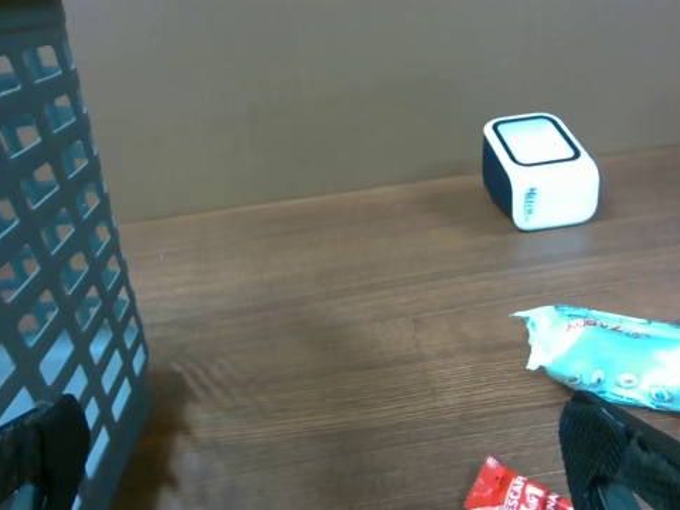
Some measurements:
<question>How far must the end effector move forward until its tips are level with the red sachet? Round it. Reply in plain English.</question>
<answer>Along the gripper's pointing direction, the red sachet lies ahead of the fingertips by 0.09 m.</answer>
<question>In a straight line, how far is the candy bag at pixel (645, 361) from the fingertips? Round it. Reply in plain English.</question>
<answer>Distance from the fingertips to the candy bag at pixel (645, 361): 0.26 m.</answer>
<question>Which way should I jog the tool to line it up with the red sachet, left or right? Reply in plain English.</question>
<answer>To center on the red sachet, the arm must translate right.</answer>
<question>In the gripper's own frame, where vertically is the red sachet compared with the gripper's line of pointing? Round it. Reply in plain English.</question>
<answer>Looking through the wrist camera, the vertical separation between the gripper's forward line and the red sachet is 0.15 m down.</answer>
